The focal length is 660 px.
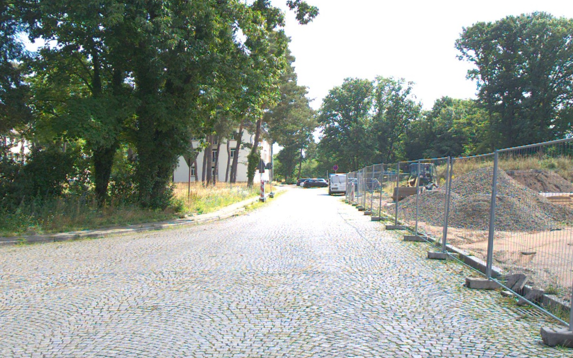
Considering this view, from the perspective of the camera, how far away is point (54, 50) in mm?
25253

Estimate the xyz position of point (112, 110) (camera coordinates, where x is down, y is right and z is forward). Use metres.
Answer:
(-2.43, -6.43, 24.41)

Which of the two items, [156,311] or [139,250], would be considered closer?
[156,311]

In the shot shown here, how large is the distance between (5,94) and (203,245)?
10791 millimetres

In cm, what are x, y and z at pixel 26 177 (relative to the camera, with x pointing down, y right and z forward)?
(-5, -901, 2280)

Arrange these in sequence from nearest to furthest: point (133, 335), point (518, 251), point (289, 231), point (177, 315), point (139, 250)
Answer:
point (133, 335)
point (177, 315)
point (139, 250)
point (518, 251)
point (289, 231)

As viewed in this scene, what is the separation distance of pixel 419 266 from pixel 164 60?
14.8 meters

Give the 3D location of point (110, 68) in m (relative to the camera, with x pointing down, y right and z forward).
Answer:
(-3.98, -6.69, 24.98)

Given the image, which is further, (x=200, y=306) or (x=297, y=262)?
(x=297, y=262)

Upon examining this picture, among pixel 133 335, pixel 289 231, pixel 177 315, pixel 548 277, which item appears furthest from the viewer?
pixel 289 231

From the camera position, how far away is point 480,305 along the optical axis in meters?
8.50

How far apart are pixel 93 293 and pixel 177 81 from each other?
16.0 metres

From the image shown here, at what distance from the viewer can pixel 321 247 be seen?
49.9 feet

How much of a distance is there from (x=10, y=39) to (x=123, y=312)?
17.9m

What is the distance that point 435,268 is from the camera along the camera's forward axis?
11910mm

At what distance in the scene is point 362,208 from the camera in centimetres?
3111

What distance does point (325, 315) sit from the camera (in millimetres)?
7651

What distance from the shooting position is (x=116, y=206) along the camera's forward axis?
26608 millimetres

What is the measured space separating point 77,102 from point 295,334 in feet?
66.2

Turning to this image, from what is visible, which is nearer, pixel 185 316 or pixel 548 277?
pixel 185 316

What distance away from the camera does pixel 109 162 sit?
28.2 m

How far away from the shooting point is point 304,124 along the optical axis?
7779 centimetres

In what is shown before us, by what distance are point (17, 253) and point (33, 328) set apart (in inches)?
357
